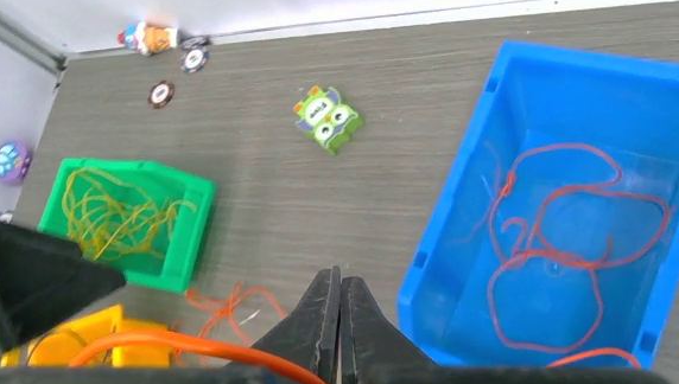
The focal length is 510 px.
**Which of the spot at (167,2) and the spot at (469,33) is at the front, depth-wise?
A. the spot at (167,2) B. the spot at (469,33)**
B.

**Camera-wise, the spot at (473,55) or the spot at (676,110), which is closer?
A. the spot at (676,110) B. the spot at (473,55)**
A.

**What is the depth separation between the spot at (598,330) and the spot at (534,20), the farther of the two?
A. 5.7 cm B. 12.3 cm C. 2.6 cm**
B.

